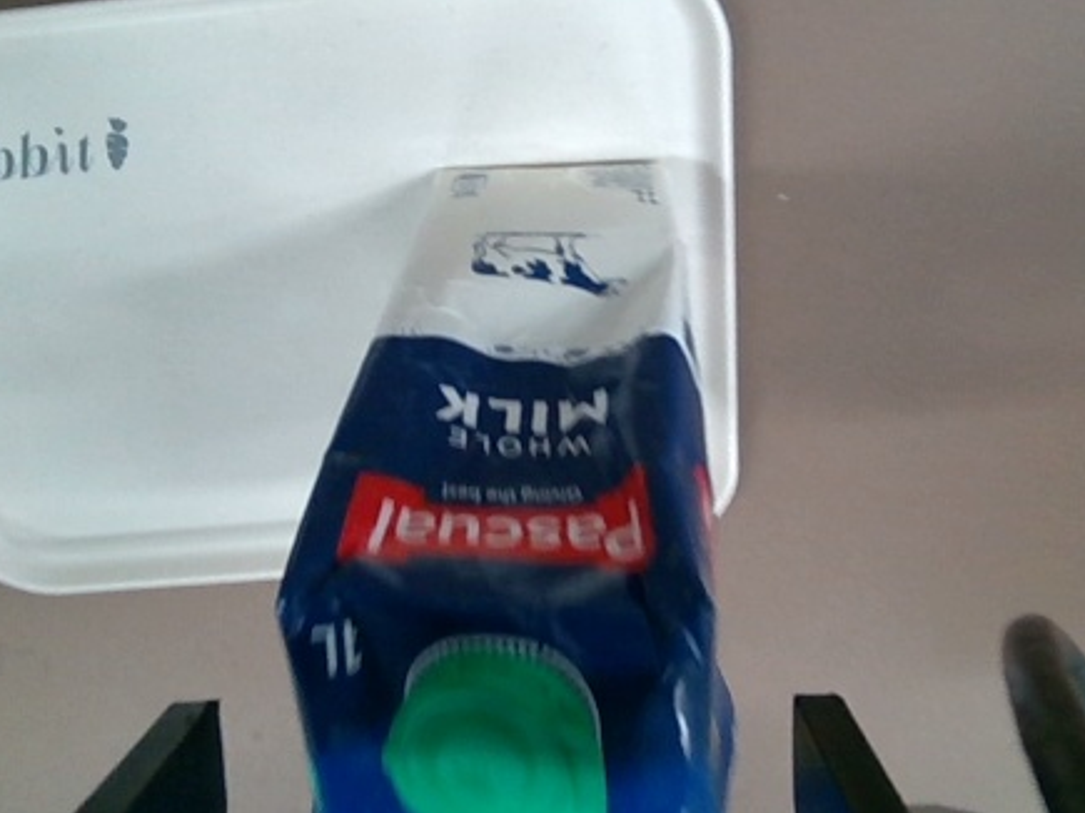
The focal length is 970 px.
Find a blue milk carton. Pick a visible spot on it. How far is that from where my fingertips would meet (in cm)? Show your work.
Where the fingertips would meet: pixel (508, 712), depth ≈ 16.4 cm
Blue milk carton: pixel (497, 612), depth ≈ 15.6 cm
Forward = object depth − fingertip depth = 15.6 − 16.4 = -0.8 cm
Right of the fingertips ≈ -0.1 cm
Down from the fingertips ≈ -1.9 cm
Distance = √(forward² + right² + down²) = √((-0.8)² + (-0.1)² + (-1.9)²) = 2.1 cm
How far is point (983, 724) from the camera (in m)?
0.45
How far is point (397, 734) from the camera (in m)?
0.15
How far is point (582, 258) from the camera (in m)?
0.25
